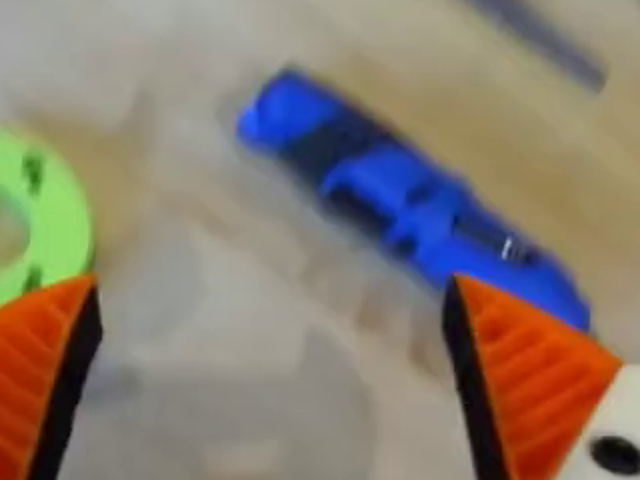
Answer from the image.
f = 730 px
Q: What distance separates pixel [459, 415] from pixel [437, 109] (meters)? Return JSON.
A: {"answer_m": 0.168}
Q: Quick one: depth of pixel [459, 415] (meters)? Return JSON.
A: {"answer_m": 0.382}
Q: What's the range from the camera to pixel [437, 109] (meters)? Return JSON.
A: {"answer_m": 0.419}
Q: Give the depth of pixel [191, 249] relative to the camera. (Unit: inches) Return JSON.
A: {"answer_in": 13.3}
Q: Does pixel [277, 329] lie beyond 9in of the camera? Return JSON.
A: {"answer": true}
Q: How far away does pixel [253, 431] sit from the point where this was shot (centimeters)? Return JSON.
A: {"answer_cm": 33.3}
